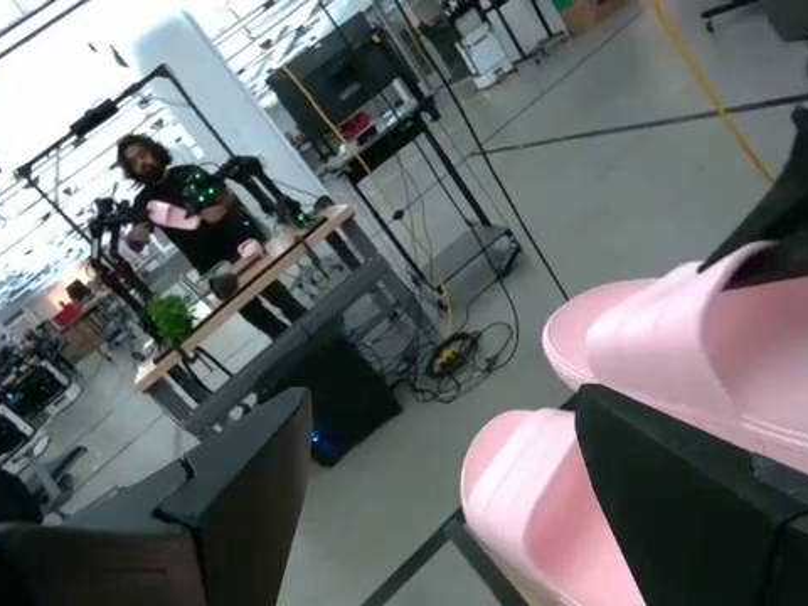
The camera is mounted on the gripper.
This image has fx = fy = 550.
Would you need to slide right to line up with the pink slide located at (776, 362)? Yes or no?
yes
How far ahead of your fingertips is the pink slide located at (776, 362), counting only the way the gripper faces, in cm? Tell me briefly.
The pink slide located at (776, 362): 13.6 centimeters.
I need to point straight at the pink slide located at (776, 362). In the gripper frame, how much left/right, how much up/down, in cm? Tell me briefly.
It's 17.3 centimeters right and 5.6 centimeters down.
